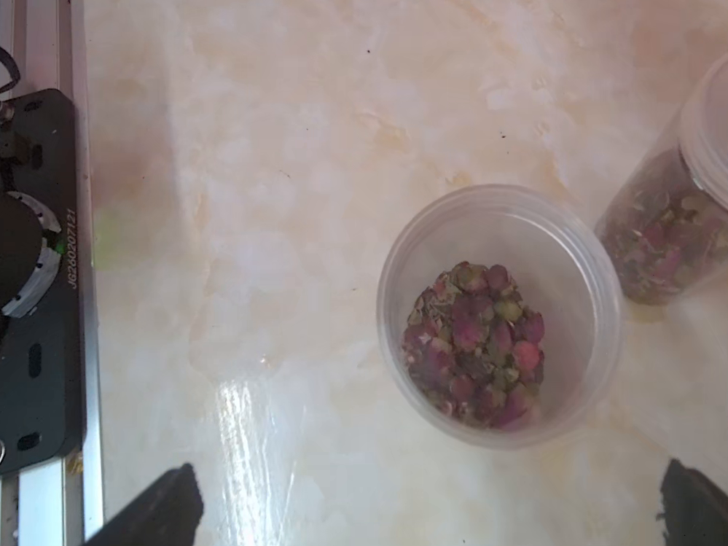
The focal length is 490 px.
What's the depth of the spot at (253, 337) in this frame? Maybe 262 millimetres.
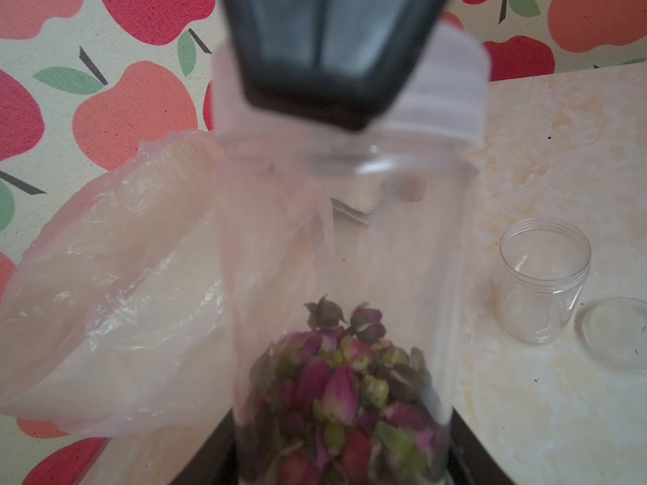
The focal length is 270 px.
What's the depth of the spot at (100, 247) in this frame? Maybe 286 millimetres.
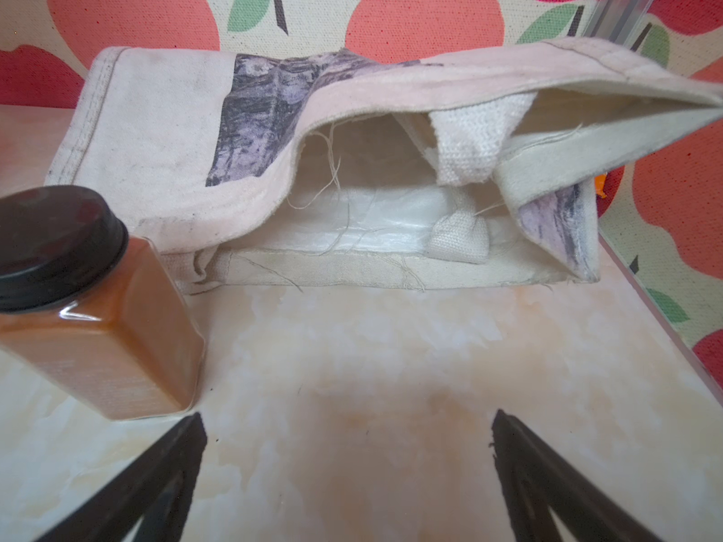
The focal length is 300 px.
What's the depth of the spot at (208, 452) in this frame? Maybe 147 millimetres.
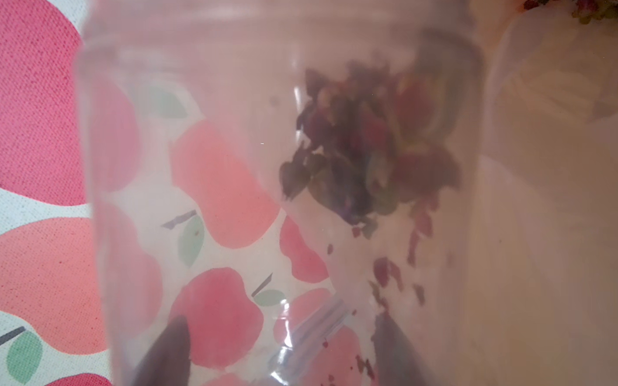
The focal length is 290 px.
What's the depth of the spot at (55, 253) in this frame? Maybe 290 millimetres.
